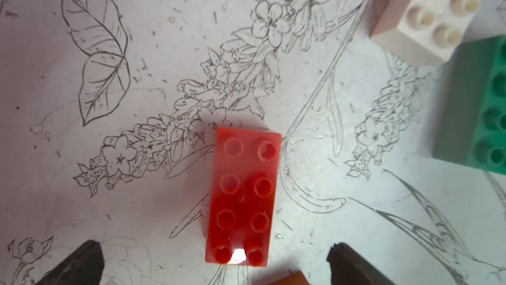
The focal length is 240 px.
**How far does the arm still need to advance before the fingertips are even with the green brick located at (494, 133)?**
4.2 cm

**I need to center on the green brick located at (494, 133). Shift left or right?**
right

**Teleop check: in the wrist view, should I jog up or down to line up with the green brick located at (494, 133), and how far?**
2.9 cm up

